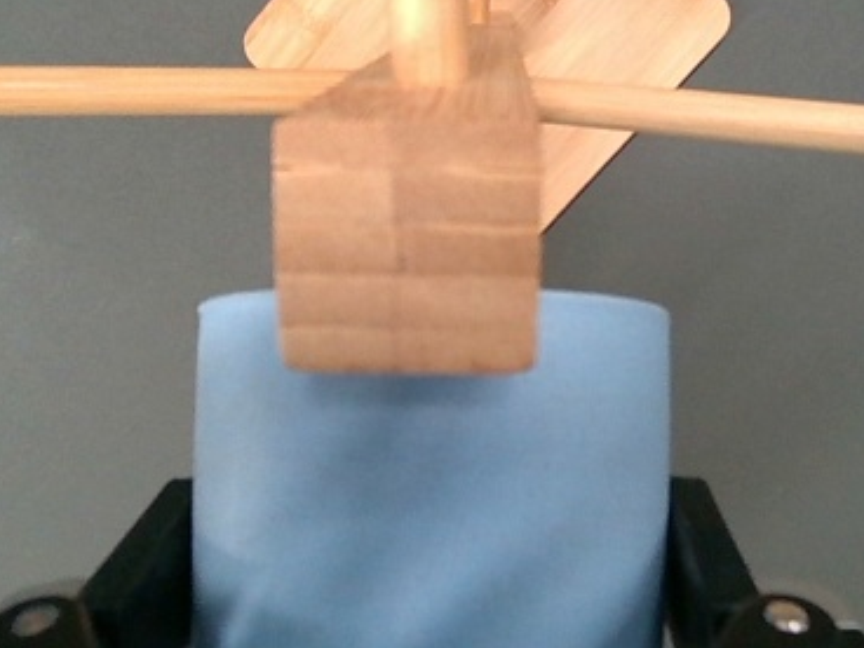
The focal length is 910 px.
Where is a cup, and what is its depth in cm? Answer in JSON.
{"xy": [433, 550], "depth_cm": 10.9}
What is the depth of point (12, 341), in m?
0.46
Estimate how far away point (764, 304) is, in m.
0.44
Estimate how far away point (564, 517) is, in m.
0.11
